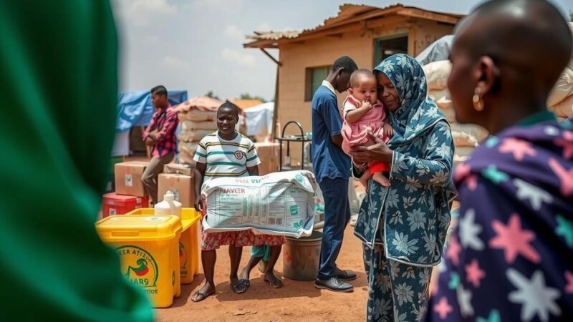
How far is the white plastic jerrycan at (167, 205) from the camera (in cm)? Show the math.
Edge pixels: (154, 205), (181, 205)
Physical size ≈ 24.3 cm
Size in the image = 181 - 154 = 27 px
Focal length ≈ 460 px
Distance from the camera = focal length · physical size / size in the image = 460 · 24.3 / 27 = 414.0 cm
